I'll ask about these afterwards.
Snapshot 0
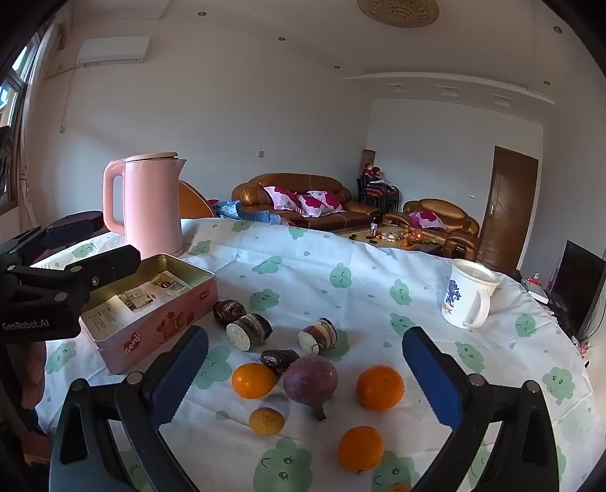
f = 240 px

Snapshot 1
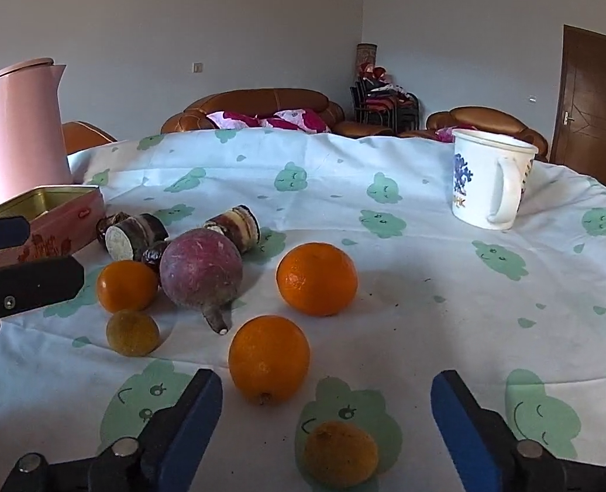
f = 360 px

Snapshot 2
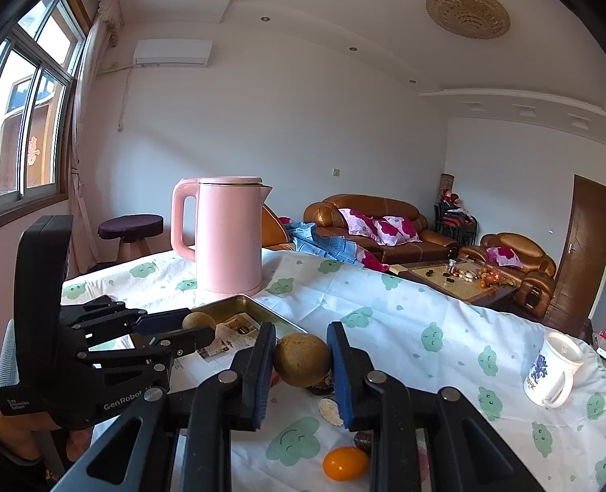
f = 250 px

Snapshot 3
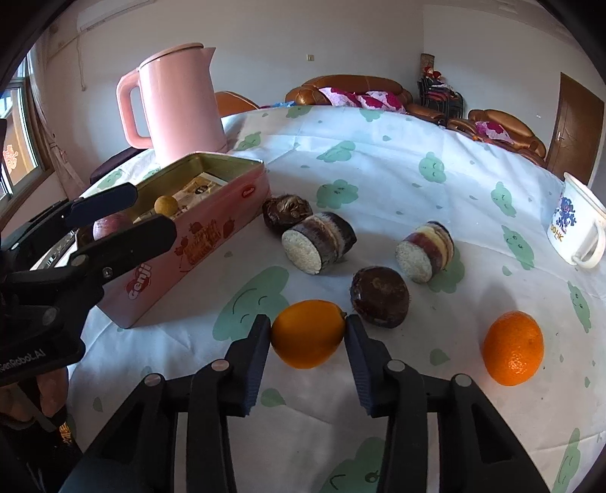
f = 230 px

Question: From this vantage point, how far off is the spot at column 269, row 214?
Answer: 192mm

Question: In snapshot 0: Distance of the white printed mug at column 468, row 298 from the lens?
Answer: 300mm

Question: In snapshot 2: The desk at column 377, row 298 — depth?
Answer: 459mm

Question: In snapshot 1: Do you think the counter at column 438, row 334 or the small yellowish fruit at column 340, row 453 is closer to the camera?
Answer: The small yellowish fruit

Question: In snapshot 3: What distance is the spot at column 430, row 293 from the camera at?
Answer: 150mm

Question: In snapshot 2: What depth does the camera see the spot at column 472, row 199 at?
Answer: 3615mm

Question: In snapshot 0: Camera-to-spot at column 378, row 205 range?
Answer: 3967mm

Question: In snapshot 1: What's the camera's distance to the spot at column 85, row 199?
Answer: 304mm

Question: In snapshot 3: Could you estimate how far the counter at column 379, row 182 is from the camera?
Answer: 263mm

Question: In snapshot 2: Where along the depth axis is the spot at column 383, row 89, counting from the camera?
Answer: 2991mm

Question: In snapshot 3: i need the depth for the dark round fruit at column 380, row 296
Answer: 127mm

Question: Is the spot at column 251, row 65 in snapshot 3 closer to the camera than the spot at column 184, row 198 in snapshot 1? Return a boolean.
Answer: False

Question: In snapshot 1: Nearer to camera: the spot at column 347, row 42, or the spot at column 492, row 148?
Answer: The spot at column 492, row 148

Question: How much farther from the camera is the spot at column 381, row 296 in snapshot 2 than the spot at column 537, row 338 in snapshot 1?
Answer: 274mm

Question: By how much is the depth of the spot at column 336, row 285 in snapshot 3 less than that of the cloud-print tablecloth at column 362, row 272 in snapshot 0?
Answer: 296mm

